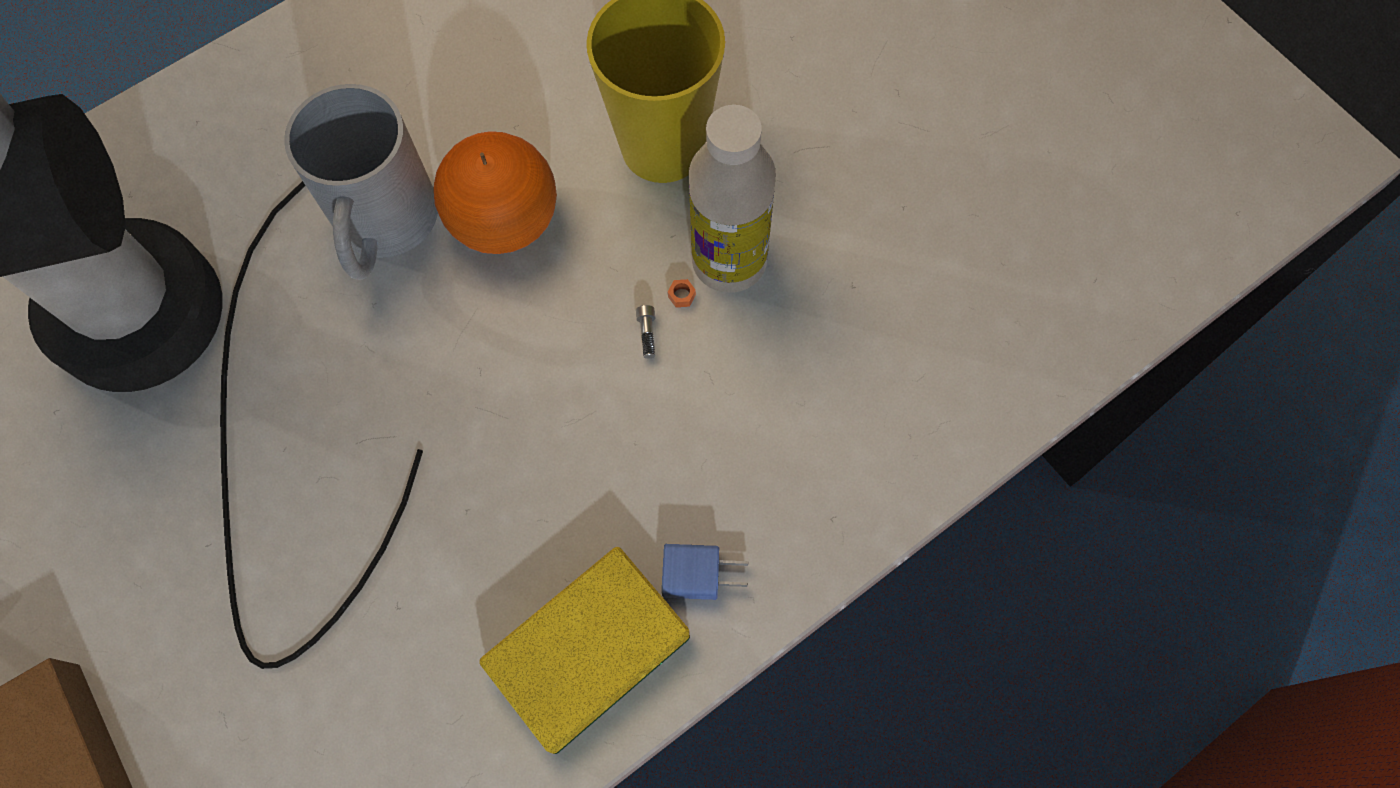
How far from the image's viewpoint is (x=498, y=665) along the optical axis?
63.5 cm

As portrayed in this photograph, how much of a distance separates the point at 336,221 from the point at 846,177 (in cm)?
33.7

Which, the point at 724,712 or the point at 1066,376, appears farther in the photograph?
the point at 724,712

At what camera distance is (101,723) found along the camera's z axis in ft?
2.11

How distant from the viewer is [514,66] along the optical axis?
2.639 ft

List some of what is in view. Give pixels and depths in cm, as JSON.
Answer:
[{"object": "bottle", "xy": [731, 201], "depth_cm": 63.5}, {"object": "charger", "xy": [694, 571], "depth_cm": 65.9}]

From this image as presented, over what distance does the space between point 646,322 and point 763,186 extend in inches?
5.22

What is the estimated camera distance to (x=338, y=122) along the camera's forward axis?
71.6 cm

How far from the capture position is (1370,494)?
4.933 feet

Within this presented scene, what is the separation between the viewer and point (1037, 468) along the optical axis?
152.0cm

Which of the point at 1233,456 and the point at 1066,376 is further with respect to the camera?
the point at 1233,456

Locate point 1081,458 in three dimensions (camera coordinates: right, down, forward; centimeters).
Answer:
(48.9, 8.3, 143.4)

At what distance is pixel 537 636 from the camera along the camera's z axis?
640 mm

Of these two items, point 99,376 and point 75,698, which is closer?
point 75,698

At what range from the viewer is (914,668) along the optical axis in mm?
1430

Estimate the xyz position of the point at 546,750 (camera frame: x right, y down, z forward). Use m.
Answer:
(-0.085, 0.198, 0.620)

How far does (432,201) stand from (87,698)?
36.6 cm

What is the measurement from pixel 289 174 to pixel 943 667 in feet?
3.34
